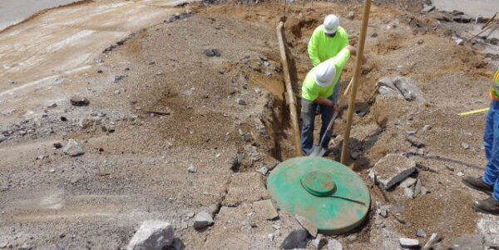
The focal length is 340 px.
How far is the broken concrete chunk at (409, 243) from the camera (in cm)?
310.7
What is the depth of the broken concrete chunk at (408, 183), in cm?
371.1
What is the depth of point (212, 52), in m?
6.305
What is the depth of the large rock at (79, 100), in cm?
473.8
